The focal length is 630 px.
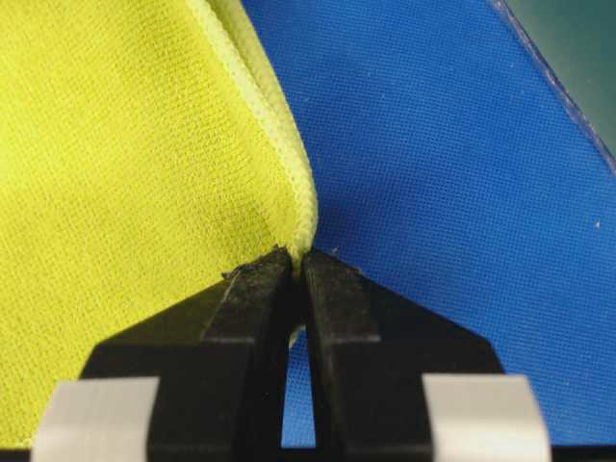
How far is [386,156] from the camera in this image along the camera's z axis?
0.199m
